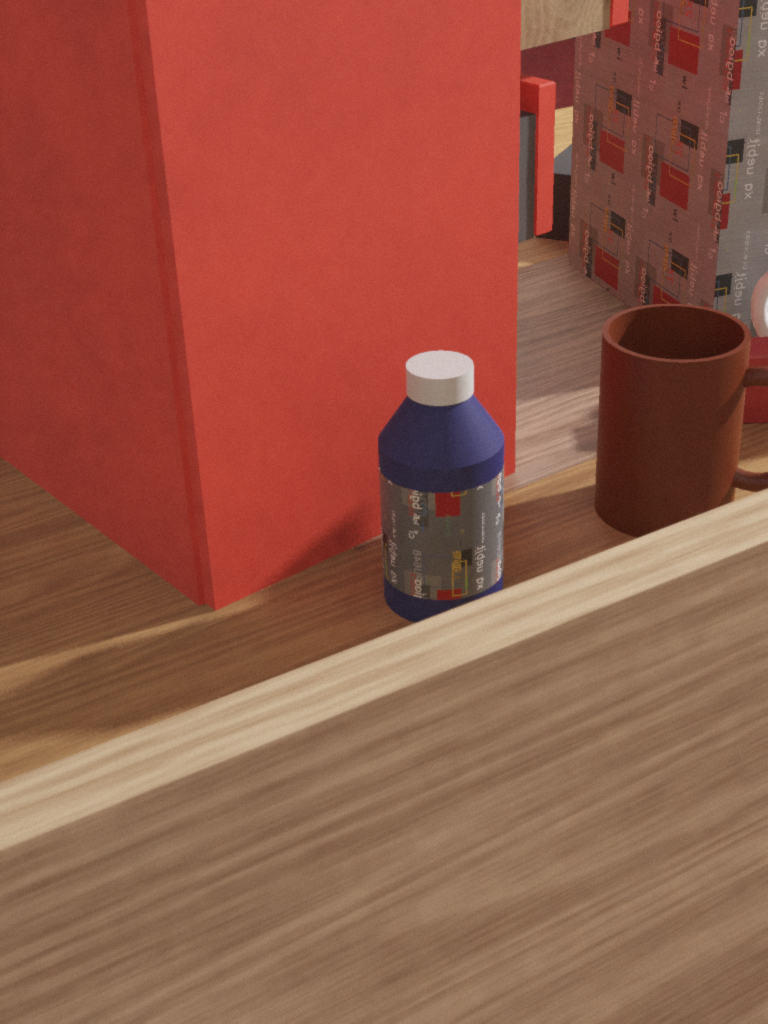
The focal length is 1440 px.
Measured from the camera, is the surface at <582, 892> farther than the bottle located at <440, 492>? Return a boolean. false
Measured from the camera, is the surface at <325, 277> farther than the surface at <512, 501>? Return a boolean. false
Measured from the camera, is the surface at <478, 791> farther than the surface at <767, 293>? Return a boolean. false
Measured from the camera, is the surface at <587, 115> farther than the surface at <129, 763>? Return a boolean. true
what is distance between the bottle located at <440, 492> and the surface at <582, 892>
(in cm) As the crow flies, the bottle located at <440, 492> to the surface at <582, 892> is 27 centimeters.
